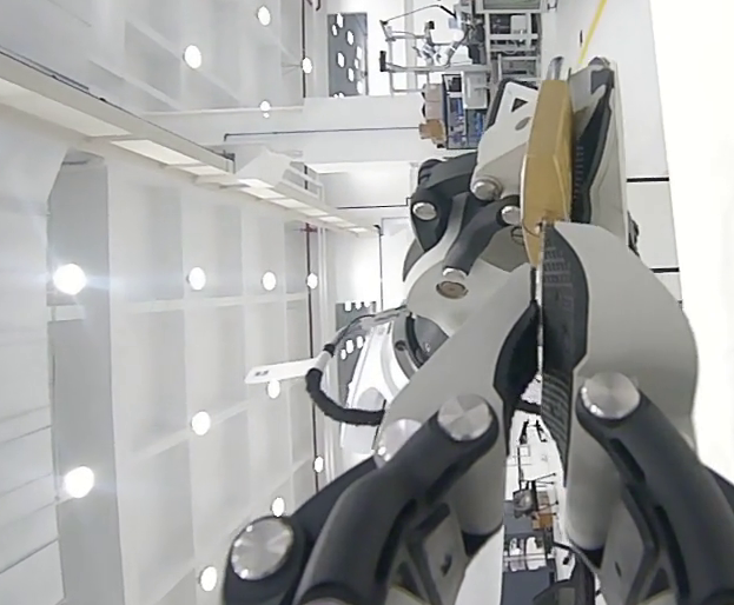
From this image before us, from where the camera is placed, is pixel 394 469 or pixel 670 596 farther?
pixel 394 469

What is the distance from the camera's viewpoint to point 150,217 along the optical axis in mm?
4461

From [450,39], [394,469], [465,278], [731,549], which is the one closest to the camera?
[731,549]

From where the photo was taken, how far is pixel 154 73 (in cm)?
431.5

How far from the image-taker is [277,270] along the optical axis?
19.858 feet

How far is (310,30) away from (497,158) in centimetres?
645.4

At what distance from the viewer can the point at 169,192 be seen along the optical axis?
15.196 ft

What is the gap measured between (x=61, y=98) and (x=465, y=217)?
3421 mm

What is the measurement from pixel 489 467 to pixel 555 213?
0.075 m

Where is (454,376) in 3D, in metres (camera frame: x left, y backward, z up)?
(-0.016, -0.099, -0.013)

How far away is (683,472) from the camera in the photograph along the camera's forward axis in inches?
2.69

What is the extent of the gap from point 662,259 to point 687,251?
5.904 feet

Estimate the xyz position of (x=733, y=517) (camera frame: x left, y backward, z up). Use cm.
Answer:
(-4.6, -6.3, -2.8)

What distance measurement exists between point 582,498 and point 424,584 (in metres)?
0.028

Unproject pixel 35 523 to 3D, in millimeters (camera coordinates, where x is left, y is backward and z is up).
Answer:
(1748, -3480, -1185)

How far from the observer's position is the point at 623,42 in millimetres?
2823

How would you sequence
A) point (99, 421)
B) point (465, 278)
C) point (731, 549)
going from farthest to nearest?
1. point (99, 421)
2. point (465, 278)
3. point (731, 549)

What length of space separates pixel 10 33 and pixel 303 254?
3.557 metres

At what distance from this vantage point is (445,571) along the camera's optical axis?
8.5cm

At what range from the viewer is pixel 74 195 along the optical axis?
3838mm

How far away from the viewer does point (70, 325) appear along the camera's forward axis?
12.448 ft

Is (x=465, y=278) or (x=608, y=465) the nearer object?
(x=608, y=465)

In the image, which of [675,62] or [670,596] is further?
[675,62]
